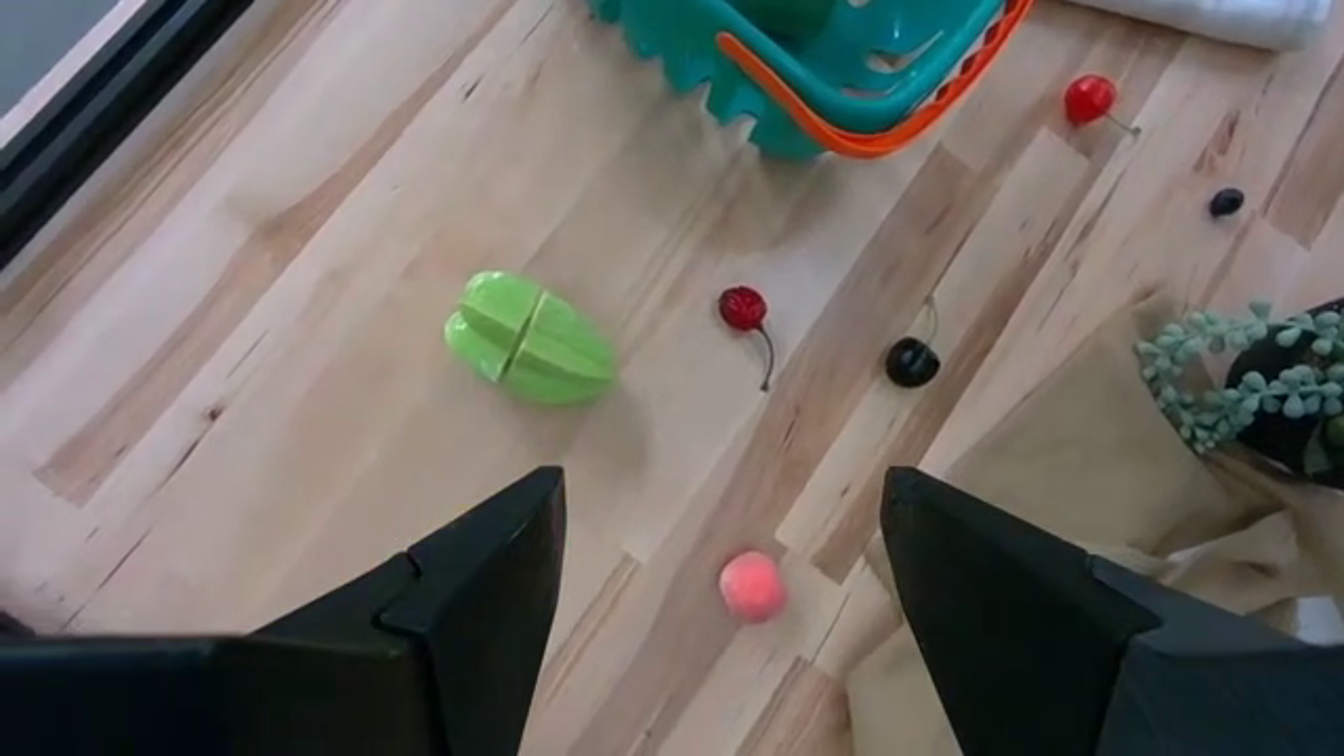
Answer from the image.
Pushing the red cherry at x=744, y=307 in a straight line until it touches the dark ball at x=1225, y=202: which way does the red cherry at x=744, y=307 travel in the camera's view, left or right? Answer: Right.
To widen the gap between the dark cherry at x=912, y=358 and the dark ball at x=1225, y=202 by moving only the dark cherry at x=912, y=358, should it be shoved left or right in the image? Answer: Left.
